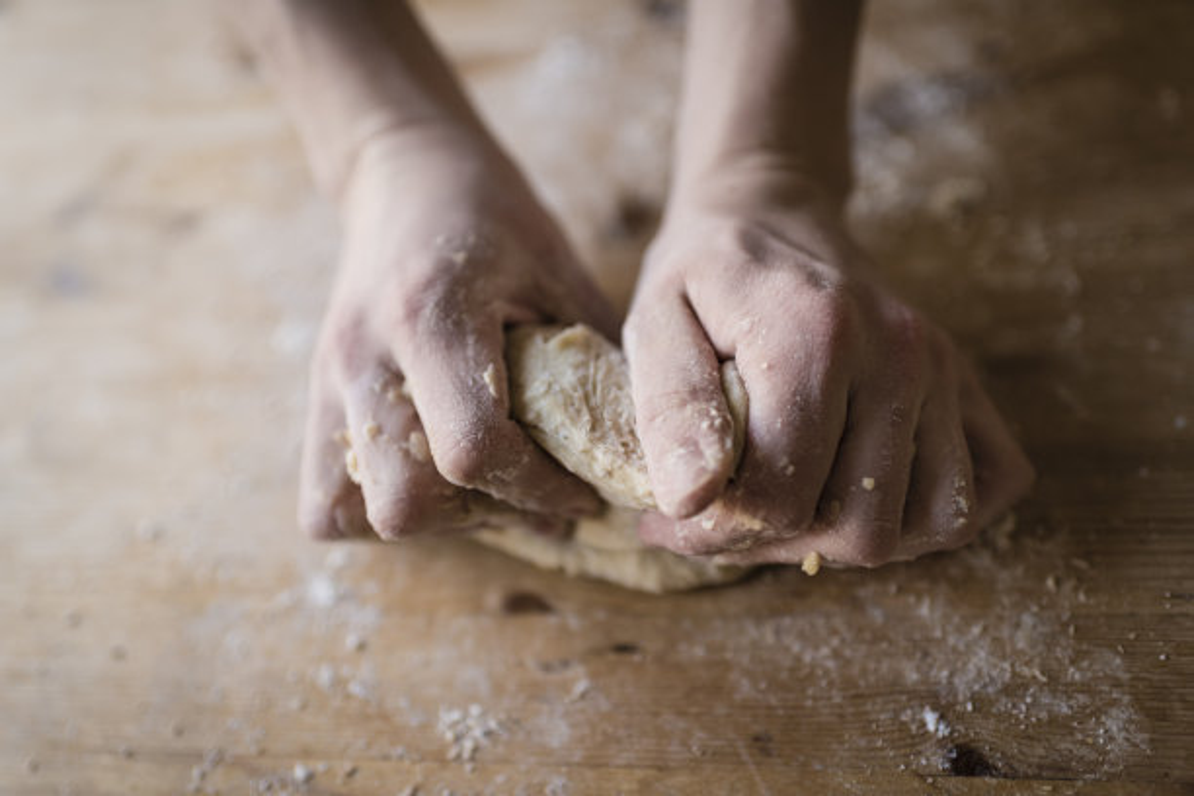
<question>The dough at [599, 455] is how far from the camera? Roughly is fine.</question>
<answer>As far as I can tell, the dough at [599, 455] is 32 cm from the camera.</answer>
